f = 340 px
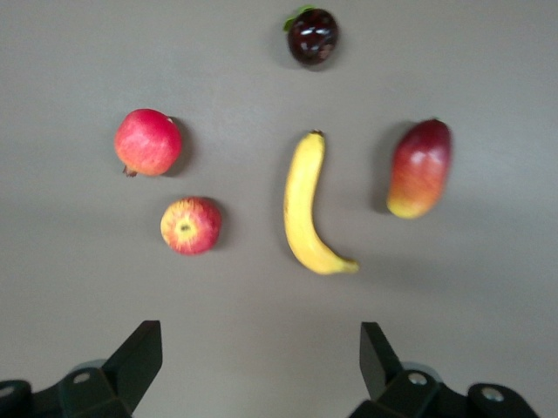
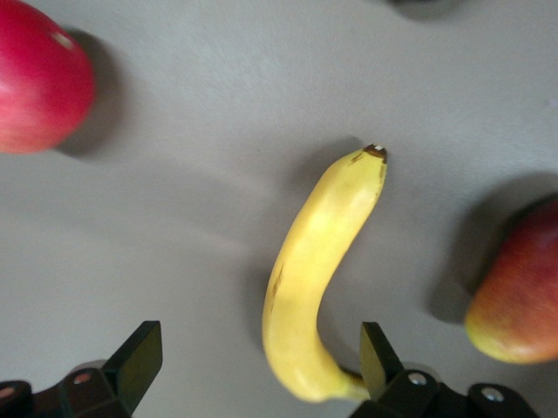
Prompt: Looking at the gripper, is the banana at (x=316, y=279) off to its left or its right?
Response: Right, no doubt.

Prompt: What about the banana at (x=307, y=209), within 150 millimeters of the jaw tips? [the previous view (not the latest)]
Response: No

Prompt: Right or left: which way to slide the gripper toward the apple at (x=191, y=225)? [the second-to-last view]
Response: Confirmed: left.

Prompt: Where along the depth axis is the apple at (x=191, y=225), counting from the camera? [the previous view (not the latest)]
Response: Its depth is about 406 millimeters.

